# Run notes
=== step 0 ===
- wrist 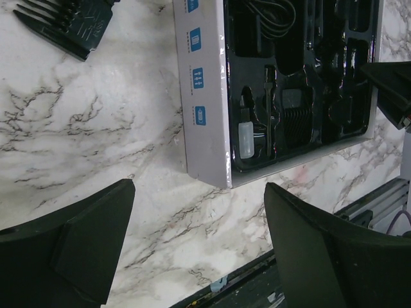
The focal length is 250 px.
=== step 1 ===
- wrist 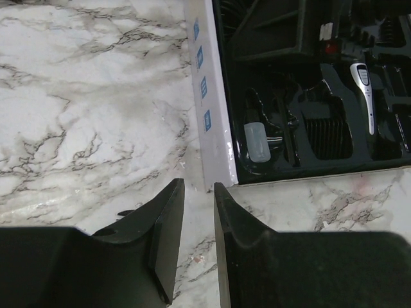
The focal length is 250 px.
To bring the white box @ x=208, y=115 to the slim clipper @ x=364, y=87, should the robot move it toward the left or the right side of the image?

right

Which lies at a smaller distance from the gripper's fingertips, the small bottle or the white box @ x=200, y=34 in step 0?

small bottle

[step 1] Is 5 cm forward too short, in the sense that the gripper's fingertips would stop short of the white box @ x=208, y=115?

yes

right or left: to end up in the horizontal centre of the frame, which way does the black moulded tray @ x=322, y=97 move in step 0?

left

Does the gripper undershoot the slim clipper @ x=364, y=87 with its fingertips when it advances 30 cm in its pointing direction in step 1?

no

